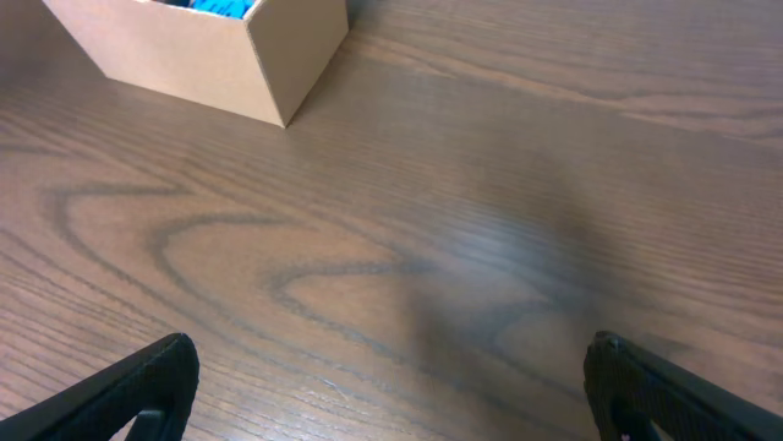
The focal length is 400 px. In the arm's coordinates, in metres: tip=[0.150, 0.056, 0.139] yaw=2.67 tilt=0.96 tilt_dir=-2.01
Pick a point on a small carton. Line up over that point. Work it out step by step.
Small carton: pixel (242, 65)
Where the gripper would land: (398, 414)
Error right in the picture ≈ -0.110 m
Error up in the picture ≈ 0.217 m
Picture right, in the arm's axes = (cos(yaw), sin(yaw)) = (cos(2.67), sin(2.67)) = (-0.891, 0.454)
Picture up, in the arm's axes = (-sin(yaw), cos(yaw)) = (-0.454, -0.891)
Move = error right * picture right + error up * picture up = -0.110 * (-0.891, 0.454) + 0.217 * (-0.454, -0.891) = (-0.001, -0.243) m
Goal = tip + move = (0.150, 0.056) + (-0.001, -0.243) = (0.149, -0.187) m
Distance to move = sqrt((-0.001)^2 + (-0.243)^2) = 0.243 m
Lined up before the move (within 0.02 m)? 0.243 >= 0.02, so no
